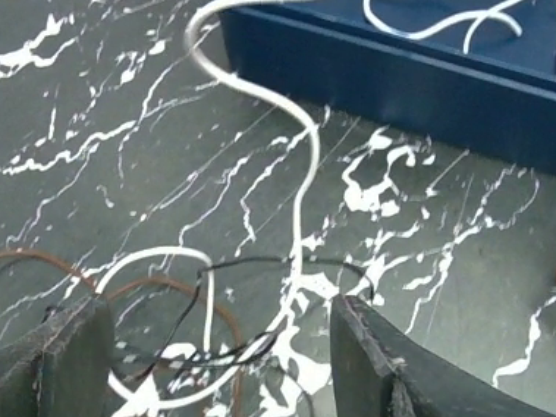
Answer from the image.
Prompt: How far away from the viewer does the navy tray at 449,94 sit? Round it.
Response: approx. 26 centimeters

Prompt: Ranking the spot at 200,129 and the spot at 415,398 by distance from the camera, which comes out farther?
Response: the spot at 200,129

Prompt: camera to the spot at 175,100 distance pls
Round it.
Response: approx. 32 centimeters

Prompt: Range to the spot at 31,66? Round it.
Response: approx. 33 centimeters

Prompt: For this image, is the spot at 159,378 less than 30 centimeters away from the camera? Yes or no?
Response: yes

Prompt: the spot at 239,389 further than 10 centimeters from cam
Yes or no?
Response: yes

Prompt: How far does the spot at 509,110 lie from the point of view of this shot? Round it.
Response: approx. 26 centimeters

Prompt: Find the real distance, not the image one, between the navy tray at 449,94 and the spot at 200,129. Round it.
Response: approx. 12 centimeters

